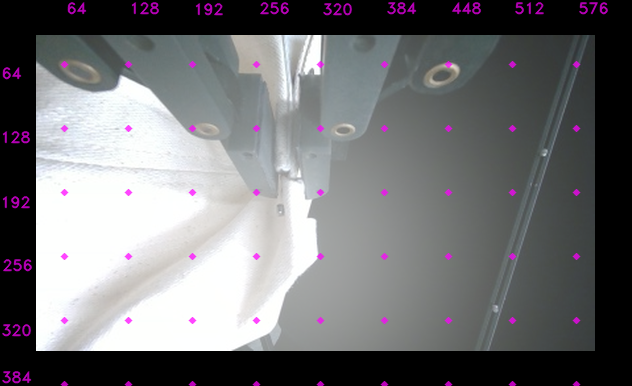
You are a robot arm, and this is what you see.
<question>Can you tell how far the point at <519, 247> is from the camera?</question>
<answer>37.9 inches.</answer>
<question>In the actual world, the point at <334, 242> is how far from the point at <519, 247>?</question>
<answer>28.8 inches.</answer>
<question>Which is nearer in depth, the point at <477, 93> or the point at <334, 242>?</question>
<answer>The point at <477, 93>.</answer>
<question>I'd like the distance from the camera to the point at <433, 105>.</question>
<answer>47.4 inches.</answer>
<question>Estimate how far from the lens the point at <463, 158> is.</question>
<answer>43.7 inches.</answer>
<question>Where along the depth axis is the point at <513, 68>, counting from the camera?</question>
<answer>41.5 inches.</answer>
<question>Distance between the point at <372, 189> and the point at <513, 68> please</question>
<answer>27.6 inches.</answer>
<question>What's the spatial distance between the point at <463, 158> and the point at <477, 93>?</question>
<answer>10.2 inches.</answer>
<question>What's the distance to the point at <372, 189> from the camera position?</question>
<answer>51.4 inches.</answer>
